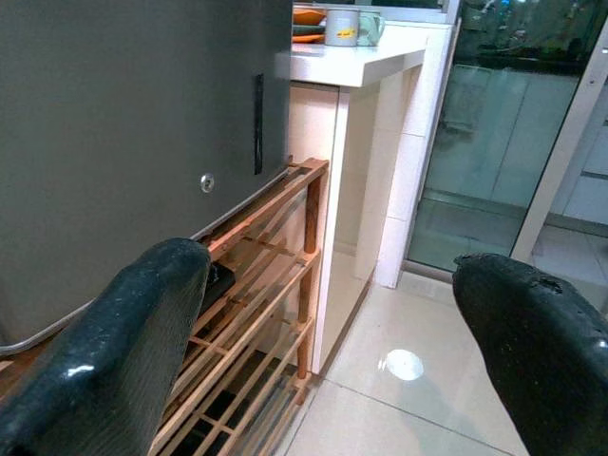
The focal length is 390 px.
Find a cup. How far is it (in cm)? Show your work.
Pixel: (340, 23)
Endpoints: (326, 26), (357, 28)
Size in pixels = sqrt((357 - 326)^2 + (28 - 26)^2) = 31 px
Physical size ≈ 7.4 cm
Depth = focal length * physical size / size in pixels = 390 * 7.4 / 31 = 93.1 cm
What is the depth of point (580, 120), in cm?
101.4
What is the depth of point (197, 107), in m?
0.371
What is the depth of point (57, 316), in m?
0.284
